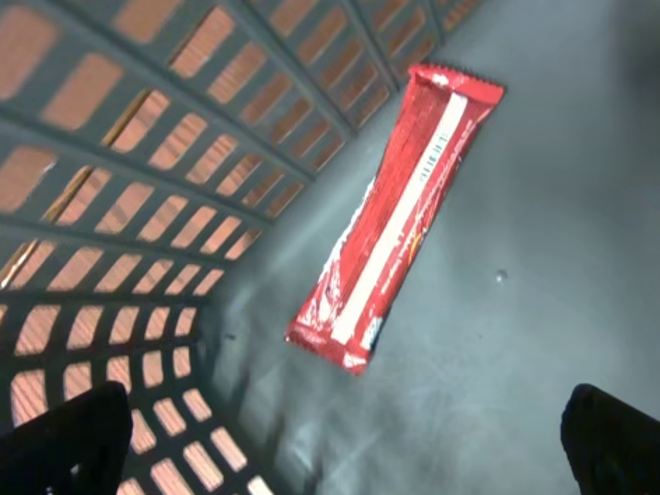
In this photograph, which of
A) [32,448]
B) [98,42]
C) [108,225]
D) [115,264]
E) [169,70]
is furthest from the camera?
[115,264]

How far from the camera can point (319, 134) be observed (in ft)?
0.796

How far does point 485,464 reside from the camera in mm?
240

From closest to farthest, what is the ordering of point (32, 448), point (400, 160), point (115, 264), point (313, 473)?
point (32, 448), point (115, 264), point (400, 160), point (313, 473)

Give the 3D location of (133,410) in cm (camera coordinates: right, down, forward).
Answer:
(-10.3, 8.6, 24.1)

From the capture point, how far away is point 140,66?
15.0cm

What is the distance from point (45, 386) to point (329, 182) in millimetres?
178

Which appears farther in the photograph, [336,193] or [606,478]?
[336,193]

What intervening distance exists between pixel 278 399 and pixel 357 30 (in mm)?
213

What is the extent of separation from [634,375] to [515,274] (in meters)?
0.074

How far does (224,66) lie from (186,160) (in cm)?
4.4

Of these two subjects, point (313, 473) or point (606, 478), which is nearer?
point (606, 478)

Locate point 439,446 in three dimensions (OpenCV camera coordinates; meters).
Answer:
(0.061, 0.110, 0.249)

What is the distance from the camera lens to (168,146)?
182 mm

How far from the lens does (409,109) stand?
248 millimetres

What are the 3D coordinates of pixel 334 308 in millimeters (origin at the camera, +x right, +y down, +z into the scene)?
(3, 34, 256)

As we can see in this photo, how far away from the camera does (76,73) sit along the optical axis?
13.9 centimetres

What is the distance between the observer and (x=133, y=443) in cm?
22.8

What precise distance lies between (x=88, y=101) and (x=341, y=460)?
0.743 ft

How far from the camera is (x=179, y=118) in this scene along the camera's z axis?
17.6cm

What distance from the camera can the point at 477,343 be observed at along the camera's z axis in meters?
0.247

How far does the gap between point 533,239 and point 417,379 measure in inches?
3.95
